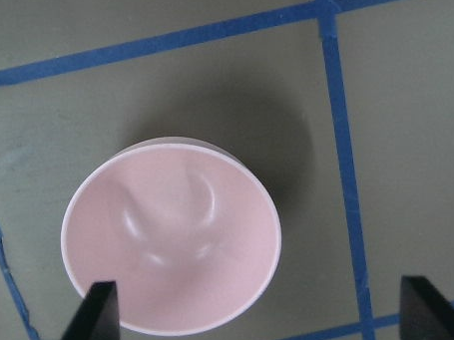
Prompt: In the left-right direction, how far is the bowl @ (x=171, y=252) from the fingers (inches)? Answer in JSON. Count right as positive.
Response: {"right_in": -1.8}

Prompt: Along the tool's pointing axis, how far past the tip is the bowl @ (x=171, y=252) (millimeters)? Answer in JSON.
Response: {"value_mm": 142}

